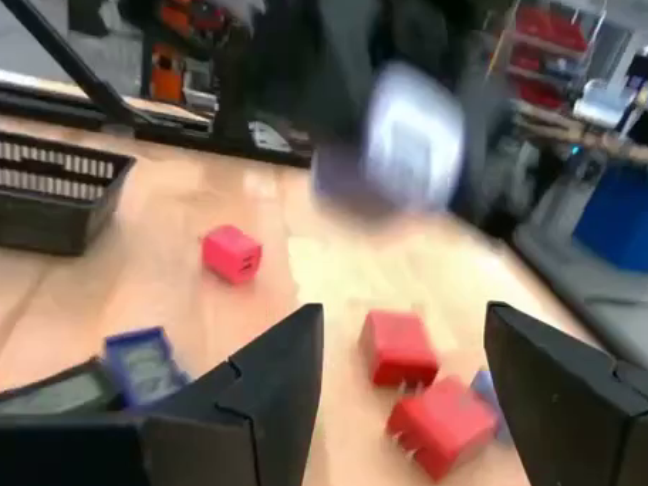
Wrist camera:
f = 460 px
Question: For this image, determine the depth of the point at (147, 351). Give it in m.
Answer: The depth is 0.292 m.

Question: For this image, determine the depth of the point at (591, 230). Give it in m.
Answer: The depth is 3.028 m.

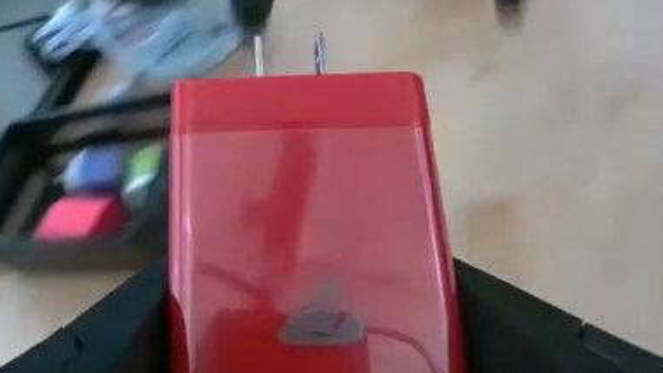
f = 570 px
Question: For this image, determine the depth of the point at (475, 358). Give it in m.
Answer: The depth is 0.088 m.

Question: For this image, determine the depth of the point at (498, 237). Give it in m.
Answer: The depth is 0.276 m.

